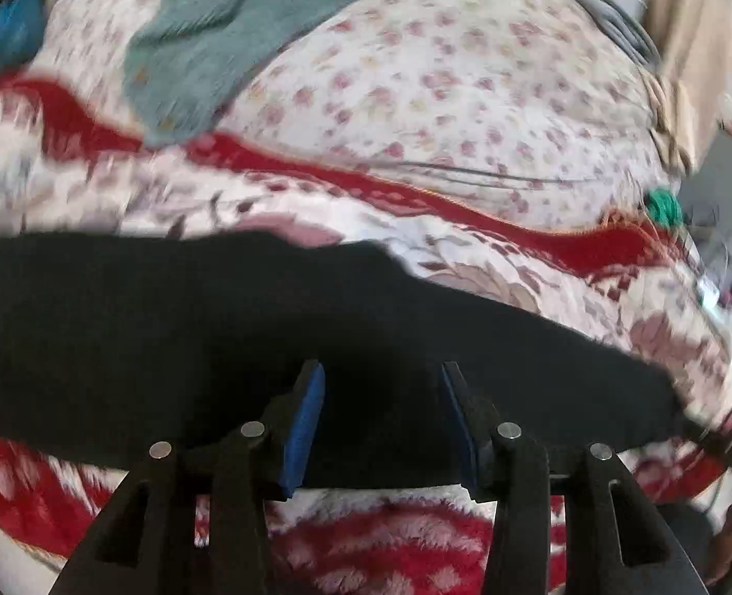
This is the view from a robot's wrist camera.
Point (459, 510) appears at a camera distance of 14 centimetres.
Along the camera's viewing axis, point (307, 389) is 10 centimetres out.
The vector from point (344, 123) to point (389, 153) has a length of 8 centimetres.
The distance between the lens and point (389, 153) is 43 centimetres.
